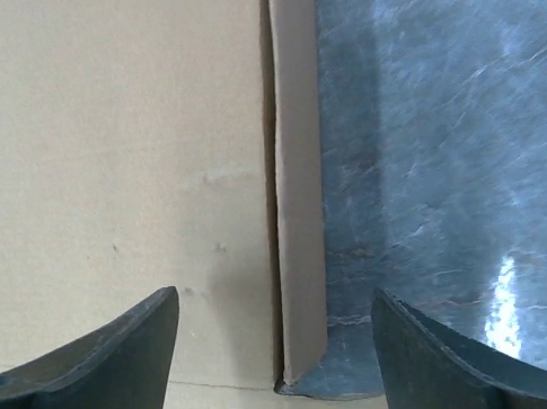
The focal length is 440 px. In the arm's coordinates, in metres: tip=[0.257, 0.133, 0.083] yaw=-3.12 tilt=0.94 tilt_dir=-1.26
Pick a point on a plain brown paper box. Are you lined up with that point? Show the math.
Plain brown paper box: pixel (120, 117)
Spot straight below the gripper: (283, 295)
Gap right in the picture ≈ -0.068 m
Gap up in the picture ≈ 0.069 m
Picture right, in the arm's axes = (cos(yaw), sin(yaw)) = (cos(-3.12), sin(-3.12)) = (-1.000, -0.022)
Picture up, in the arm's axes = (-sin(yaw), cos(yaw)) = (0.022, -1.000)
Move = gap right · picture right + gap up · picture up = -0.068 · (-1.000, -0.022) + 0.069 · (0.022, -1.000) = (0.070, -0.068) m
Goal = tip + move = (0.257, 0.133) + (0.070, -0.068) = (0.327, 0.065) m
Distance to move = √(0.070² + (-0.068)²) = 0.098 m
Lined up (within 0.02 m)? 0.098 ≥ 0.02, so no
